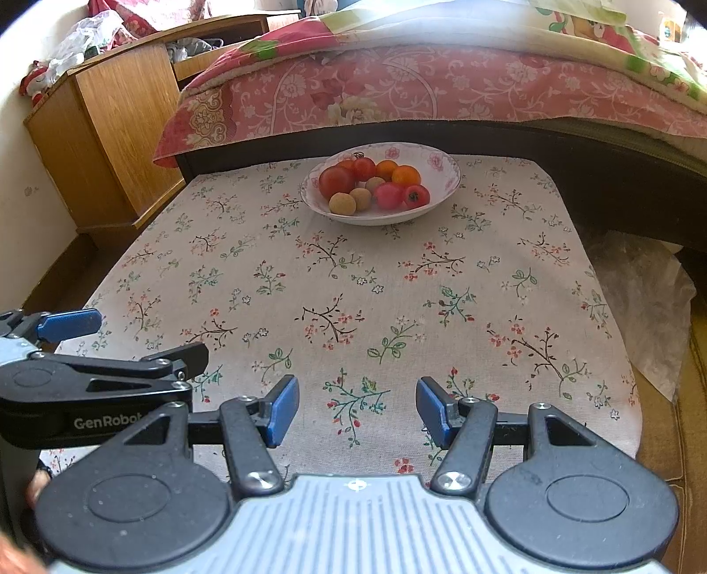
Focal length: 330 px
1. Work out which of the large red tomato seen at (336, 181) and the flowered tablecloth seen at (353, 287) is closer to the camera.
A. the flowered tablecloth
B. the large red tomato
A
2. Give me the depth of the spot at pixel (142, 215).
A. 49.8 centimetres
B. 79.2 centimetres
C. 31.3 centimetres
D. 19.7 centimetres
B
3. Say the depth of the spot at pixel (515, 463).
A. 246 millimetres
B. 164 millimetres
B
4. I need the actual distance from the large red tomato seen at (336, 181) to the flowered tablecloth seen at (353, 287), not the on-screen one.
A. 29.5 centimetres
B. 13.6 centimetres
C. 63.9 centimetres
B
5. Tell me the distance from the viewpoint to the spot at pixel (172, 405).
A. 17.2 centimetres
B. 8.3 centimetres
B
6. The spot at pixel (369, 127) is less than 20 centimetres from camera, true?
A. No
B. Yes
A
